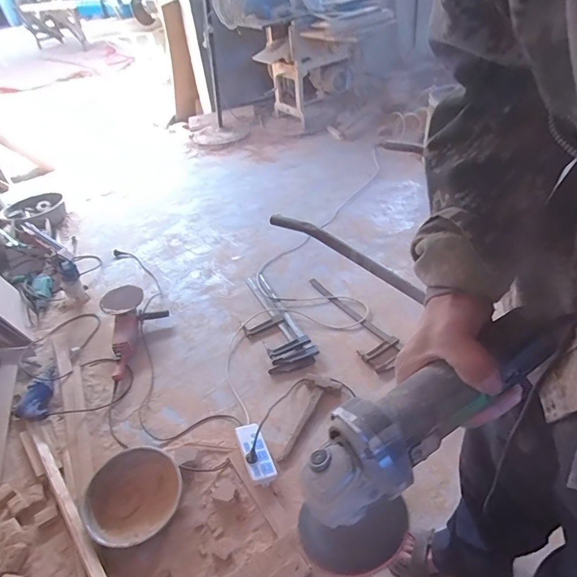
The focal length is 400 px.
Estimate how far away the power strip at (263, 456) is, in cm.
119.4
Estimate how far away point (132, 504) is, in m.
1.074
